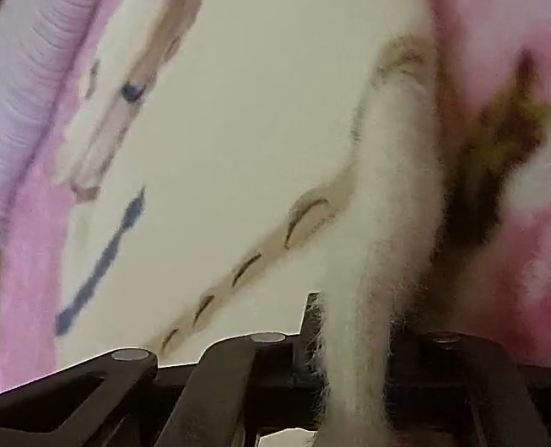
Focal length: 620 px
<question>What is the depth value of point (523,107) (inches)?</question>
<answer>approx. 5.8 inches</answer>
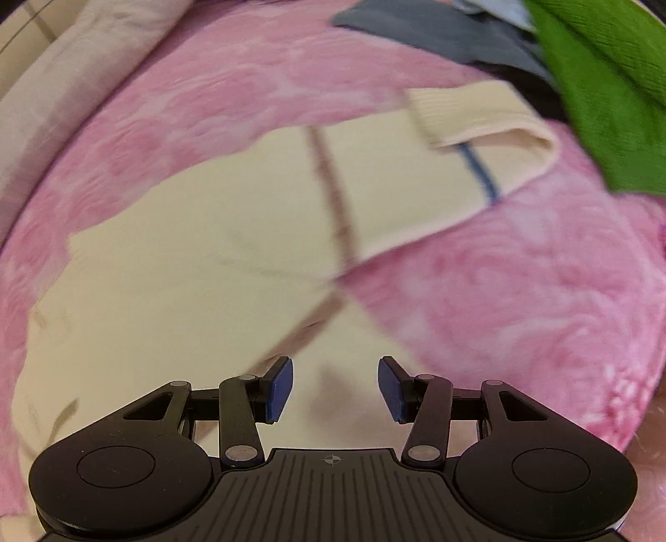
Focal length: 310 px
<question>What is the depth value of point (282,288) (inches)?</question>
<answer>approx. 9.0 inches</answer>
